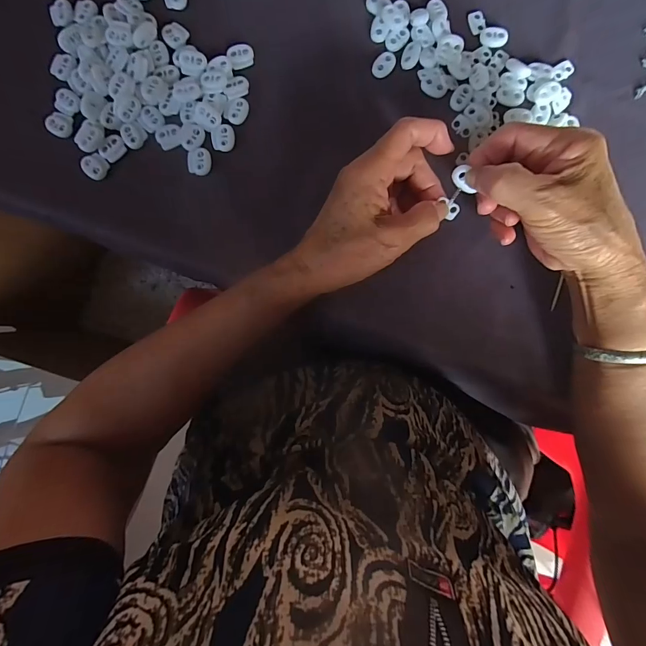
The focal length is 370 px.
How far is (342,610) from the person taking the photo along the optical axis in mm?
171

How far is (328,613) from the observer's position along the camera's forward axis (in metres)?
0.17

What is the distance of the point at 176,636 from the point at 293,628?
50mm

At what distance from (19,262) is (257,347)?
644 millimetres

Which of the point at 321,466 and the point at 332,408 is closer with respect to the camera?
the point at 321,466

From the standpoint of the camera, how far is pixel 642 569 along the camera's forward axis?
253 mm

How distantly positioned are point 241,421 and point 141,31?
0.34m

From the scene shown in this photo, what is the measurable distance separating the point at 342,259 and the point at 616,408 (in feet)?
0.71

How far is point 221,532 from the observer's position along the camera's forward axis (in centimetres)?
20.6

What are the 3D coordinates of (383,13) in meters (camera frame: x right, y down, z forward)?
(0.050, -0.257, 0.284)

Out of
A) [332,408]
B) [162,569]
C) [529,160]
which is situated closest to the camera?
[162,569]

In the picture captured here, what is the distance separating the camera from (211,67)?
291mm

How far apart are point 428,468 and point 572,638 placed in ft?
0.35

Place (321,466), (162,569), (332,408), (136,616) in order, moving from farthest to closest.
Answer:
1. (332,408)
2. (321,466)
3. (162,569)
4. (136,616)

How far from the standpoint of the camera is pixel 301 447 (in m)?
0.28

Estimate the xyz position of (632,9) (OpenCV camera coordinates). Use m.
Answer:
(0.262, -0.267, 0.291)

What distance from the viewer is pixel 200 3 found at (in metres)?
0.29

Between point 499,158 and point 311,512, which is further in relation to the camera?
point 499,158

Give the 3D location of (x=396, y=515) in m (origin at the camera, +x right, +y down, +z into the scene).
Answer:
(0.045, 0.117, 0.238)

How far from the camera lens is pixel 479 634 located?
189 millimetres

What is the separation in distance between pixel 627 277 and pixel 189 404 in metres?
0.30

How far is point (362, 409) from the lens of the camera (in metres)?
0.30

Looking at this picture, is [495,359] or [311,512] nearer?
[311,512]
